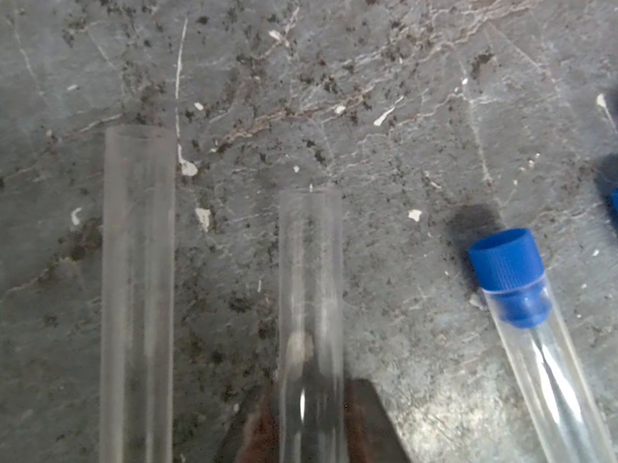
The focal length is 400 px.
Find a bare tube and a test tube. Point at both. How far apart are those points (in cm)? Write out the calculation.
Bare tube: at (310, 362), depth ≈ 10.0 cm
Test tube: at (505, 255), depth ≈ 9.6 cm
Offset in the image plane ≈ 5.3 cm
Depth offset = 10.0 − 9.6 = 0.4 cm
Distance = √(offset in the image plane² + depth offset²) = √(5.3² + 0.4²) = 5.3 cm
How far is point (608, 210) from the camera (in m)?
0.115
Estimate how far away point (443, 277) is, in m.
0.107
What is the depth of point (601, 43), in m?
0.120
